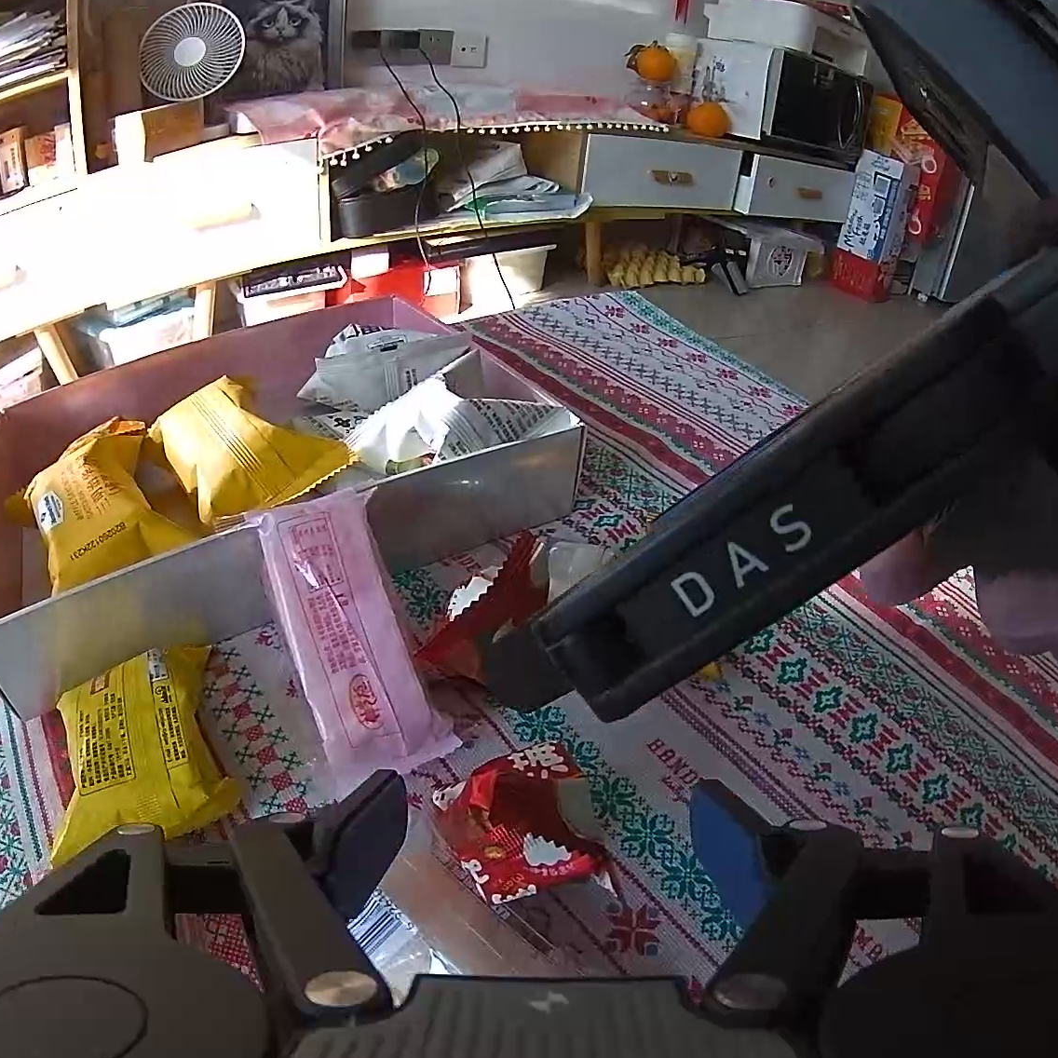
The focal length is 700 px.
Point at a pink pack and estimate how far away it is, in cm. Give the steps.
Location: (323, 568)
Opposite edges: (292, 657), (396, 618)
Apparent span = √((396 - 292)² + (657 - 618)²) = 111 px
Physical span ≈ 3.3 cm
Distance from the camera = focal length · physical span / apparent span = 700 · 3.3 / 111 = 20.8 cm
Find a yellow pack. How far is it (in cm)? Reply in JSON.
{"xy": [142, 757], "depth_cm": 17.1}
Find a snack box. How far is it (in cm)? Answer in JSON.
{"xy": [38, 644], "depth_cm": 18.9}
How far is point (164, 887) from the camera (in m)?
0.074
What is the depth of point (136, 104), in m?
0.724
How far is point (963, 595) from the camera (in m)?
0.296
